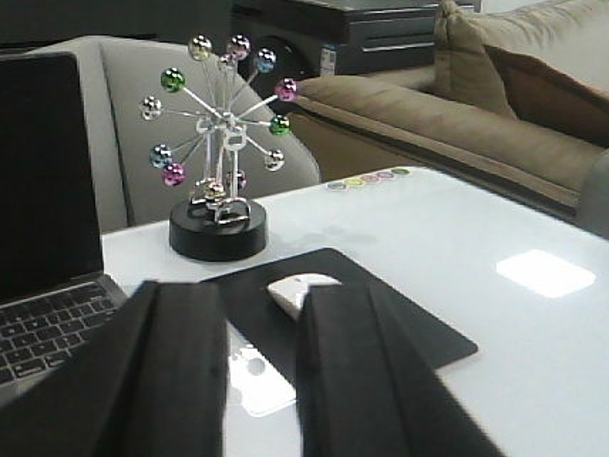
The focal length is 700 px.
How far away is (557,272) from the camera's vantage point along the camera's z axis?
730 mm

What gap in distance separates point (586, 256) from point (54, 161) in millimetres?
548

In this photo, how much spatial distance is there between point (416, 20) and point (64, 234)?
1607 mm

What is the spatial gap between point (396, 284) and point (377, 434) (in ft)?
2.014

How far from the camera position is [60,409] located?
7.7 cm

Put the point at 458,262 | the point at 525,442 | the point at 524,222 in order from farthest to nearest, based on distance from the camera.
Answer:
the point at 524,222 → the point at 458,262 → the point at 525,442

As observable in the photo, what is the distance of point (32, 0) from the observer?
2984 millimetres

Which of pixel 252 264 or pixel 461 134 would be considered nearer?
pixel 252 264

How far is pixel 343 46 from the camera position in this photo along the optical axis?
188.9 centimetres

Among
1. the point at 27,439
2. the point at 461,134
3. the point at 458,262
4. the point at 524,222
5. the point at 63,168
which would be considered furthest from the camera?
the point at 461,134

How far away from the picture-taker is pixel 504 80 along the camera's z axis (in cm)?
152.9

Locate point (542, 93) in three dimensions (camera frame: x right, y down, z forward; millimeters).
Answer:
(481, -275, 1432)

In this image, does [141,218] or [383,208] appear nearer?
[383,208]

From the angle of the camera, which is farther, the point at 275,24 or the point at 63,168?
the point at 275,24

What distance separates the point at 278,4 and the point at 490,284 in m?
1.600

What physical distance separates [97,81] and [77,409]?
0.911 meters

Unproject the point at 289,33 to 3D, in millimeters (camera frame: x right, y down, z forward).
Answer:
(-44, -584, 2056)

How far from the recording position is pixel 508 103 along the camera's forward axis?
1554 mm

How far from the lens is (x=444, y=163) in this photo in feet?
4.713

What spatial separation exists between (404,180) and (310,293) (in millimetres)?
847

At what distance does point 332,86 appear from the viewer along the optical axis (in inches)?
67.22

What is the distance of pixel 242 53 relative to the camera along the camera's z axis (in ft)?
2.171

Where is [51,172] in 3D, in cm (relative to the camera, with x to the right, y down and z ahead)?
(-22.3, -4.9, 60.4)
